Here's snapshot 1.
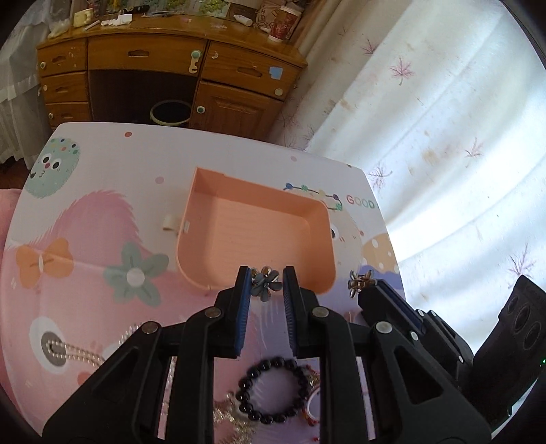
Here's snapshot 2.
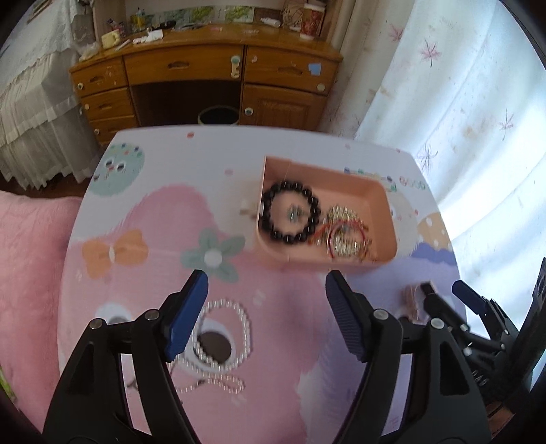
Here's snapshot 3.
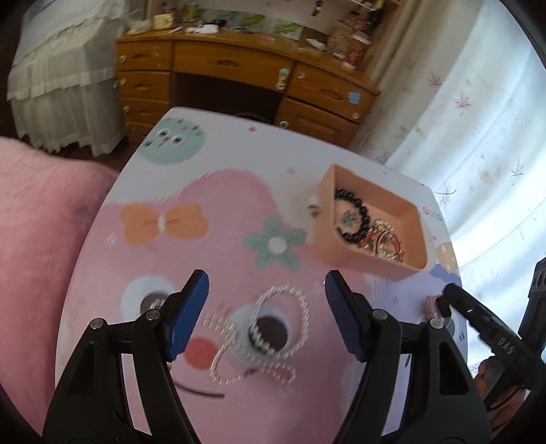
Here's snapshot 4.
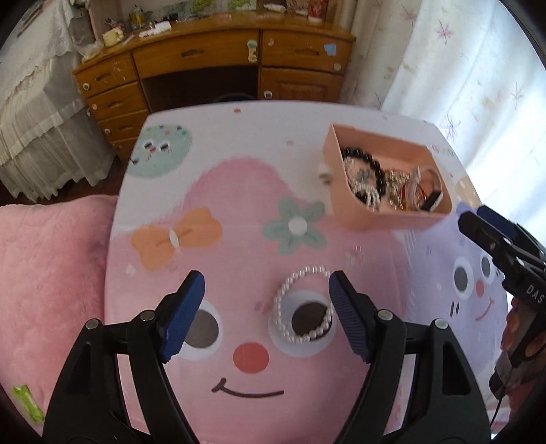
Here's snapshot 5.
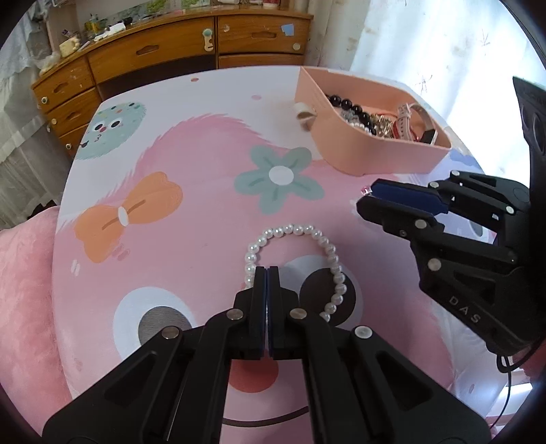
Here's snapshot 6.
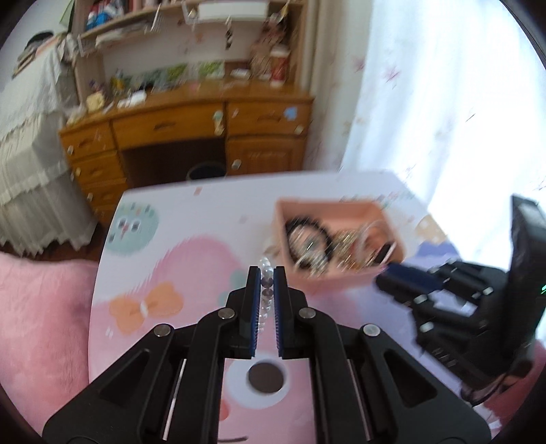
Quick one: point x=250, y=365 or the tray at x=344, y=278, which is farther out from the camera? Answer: The tray at x=344, y=278
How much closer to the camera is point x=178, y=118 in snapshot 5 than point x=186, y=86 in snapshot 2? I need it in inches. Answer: 25.9 inches
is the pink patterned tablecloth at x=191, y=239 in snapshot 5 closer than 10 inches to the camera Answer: Yes
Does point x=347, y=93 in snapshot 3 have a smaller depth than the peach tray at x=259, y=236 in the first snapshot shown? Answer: No
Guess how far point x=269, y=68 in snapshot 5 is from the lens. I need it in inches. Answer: Approximately 11.5 inches
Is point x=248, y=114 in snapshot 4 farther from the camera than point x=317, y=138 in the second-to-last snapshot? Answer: Yes
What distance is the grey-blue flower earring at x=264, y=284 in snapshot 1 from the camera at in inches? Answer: Approximately 5.0 inches
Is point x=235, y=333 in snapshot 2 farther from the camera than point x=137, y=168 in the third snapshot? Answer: No
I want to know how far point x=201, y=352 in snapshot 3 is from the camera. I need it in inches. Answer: Approximately 6.4 inches
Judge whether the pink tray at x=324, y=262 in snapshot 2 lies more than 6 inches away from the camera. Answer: Yes
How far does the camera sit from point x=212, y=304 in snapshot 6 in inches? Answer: Approximately 9.4 inches
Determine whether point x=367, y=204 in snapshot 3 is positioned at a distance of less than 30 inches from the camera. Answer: Yes
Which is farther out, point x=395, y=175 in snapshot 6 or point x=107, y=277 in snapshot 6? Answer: Point x=395, y=175 in snapshot 6
